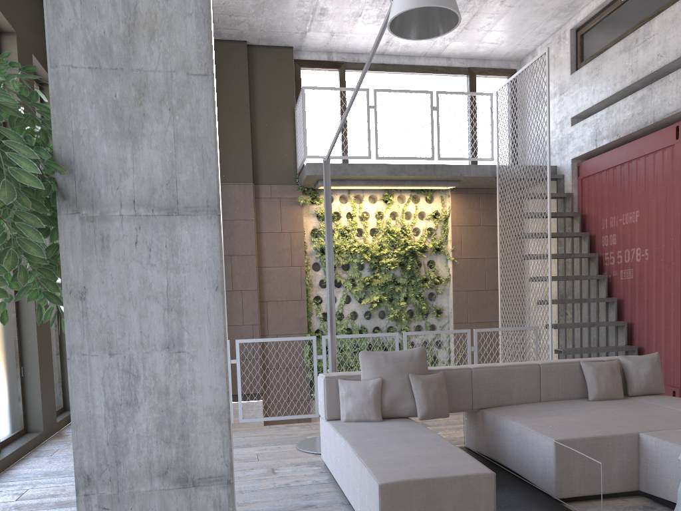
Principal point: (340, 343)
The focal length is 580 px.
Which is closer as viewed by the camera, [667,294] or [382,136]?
[667,294]

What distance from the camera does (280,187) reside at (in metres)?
8.55

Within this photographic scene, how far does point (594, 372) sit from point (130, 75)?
446cm

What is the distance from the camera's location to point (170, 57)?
1506 millimetres

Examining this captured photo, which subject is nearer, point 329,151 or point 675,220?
point 329,151

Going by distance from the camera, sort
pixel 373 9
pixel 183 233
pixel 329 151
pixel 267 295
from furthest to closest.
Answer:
pixel 267 295 → pixel 373 9 → pixel 329 151 → pixel 183 233

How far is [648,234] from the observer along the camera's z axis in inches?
270

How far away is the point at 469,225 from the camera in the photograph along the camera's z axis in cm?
909

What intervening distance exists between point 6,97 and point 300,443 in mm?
4591

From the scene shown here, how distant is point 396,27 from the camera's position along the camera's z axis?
11.7 ft

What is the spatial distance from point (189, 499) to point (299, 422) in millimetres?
7268

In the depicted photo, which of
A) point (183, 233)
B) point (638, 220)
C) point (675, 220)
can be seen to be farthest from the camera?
point (638, 220)

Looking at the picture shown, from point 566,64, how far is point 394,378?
20.0 ft

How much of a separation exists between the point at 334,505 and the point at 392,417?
36.4 inches

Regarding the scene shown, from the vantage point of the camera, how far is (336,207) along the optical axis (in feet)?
29.1

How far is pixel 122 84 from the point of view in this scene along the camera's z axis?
1488 mm

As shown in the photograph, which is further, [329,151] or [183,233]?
[329,151]

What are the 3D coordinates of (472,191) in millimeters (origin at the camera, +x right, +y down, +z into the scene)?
(2052, -2353, 9063)

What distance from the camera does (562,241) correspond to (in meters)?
8.39

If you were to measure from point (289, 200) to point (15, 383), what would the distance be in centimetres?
443

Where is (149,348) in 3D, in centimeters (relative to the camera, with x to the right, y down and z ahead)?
(-50, 1, 154)

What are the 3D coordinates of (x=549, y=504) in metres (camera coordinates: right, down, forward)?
(1.32, 1.02, 3.69)

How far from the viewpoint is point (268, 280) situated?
860 centimetres
